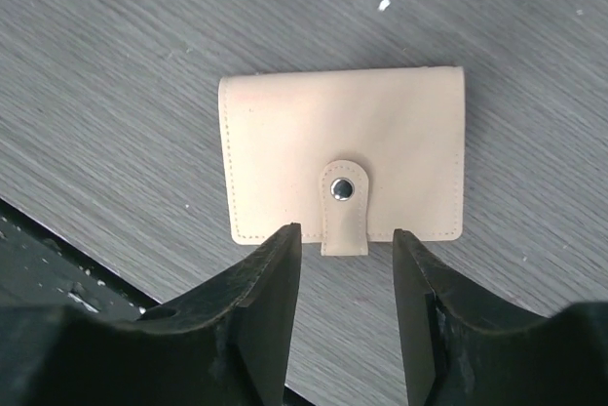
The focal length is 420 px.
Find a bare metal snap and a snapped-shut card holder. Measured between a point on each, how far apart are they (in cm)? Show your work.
Bare metal snap: at (341, 185), depth ≈ 18.2 cm
Snapped-shut card holder: at (344, 139), depth ≈ 18.0 cm
Difference in the image plane ≈ 2.0 cm
Depth difference = 18.2 - 18.0 = 0.2 cm
Total distance = √(difference in the image plane² + depth difference²) = √(2.0² + 0.2²) = 2.0 cm
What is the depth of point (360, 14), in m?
0.18
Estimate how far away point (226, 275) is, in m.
0.10
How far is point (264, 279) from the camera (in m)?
0.09
